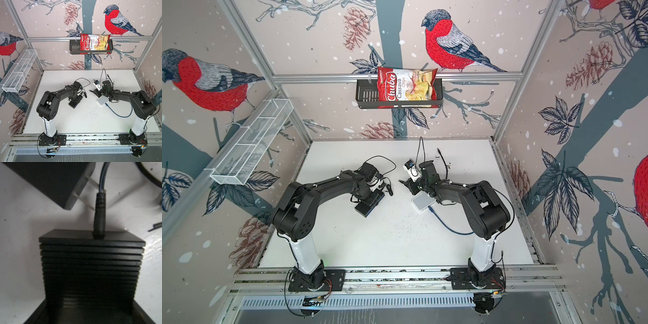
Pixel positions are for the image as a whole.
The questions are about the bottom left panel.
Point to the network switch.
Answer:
[90, 264]

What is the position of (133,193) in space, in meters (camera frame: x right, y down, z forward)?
(0.038, -0.034, 0.065)

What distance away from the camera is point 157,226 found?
69 mm

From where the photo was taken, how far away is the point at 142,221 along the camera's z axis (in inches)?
2.74

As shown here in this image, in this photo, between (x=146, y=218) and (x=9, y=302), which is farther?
(x=9, y=302)

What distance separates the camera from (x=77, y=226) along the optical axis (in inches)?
2.94

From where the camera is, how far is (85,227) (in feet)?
0.244

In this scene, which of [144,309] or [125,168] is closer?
[125,168]

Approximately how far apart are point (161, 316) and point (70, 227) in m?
0.126

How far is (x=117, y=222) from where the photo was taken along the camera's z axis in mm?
71

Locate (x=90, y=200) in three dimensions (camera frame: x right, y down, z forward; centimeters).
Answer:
(0.7, -2.9, 6.8)

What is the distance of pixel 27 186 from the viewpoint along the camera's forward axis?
0.229 ft

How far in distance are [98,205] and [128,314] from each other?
0.070m

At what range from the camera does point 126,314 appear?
0.063m

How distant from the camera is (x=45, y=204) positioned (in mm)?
72

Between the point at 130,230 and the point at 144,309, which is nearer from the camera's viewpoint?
the point at 130,230

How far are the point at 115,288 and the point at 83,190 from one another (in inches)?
2.58

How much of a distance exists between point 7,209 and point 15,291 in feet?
0.232

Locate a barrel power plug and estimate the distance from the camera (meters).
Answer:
(99,217), 0.058 meters
